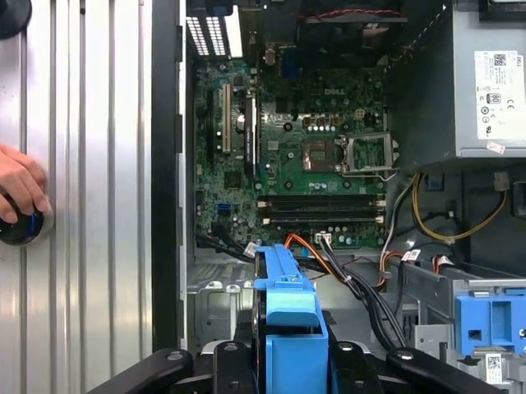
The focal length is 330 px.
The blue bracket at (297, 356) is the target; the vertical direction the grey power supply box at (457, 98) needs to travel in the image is down.
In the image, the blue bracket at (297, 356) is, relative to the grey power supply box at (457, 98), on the left.
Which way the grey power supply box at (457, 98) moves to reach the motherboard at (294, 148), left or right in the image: left.
